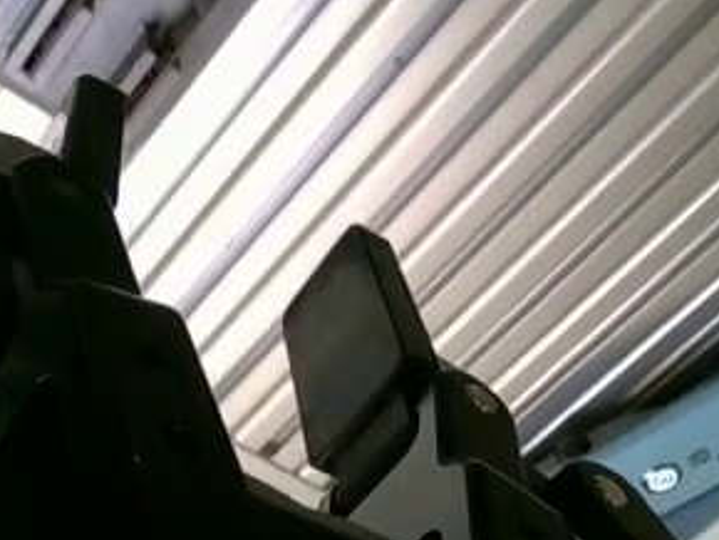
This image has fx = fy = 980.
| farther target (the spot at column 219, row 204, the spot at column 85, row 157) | the spot at column 219, row 204 |
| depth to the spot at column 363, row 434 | 131 mm |
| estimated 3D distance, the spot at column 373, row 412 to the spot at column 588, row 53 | 281 mm |
